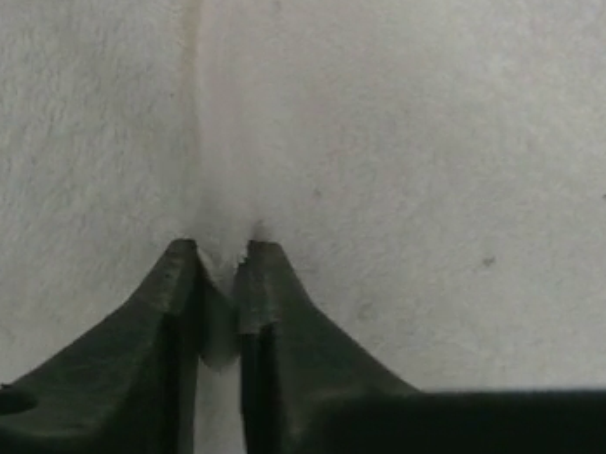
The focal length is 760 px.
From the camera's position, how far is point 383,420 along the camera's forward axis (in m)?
0.034

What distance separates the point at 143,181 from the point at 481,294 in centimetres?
7.5

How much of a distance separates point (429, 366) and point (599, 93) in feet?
0.221

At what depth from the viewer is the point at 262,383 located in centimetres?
8.1

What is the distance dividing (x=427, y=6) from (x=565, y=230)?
2.21 inches

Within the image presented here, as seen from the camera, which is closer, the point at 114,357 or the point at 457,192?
the point at 114,357

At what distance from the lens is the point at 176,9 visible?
139mm

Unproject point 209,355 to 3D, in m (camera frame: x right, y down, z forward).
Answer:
(-0.015, 0.021, 0.123)

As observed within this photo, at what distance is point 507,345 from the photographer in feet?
0.552

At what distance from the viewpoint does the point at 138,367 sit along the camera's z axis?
8.5 centimetres

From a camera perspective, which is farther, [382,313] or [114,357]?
[382,313]

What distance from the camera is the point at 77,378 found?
8.1 cm

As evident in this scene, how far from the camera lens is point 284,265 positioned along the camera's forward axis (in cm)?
12.6

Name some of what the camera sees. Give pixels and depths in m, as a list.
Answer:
- cloth [230,53]: 0.143 m

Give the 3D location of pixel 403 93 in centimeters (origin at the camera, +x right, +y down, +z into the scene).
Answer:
(2.0, -2.7, 15.0)

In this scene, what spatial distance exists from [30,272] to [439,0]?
97 mm

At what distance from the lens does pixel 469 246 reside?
0.527 feet
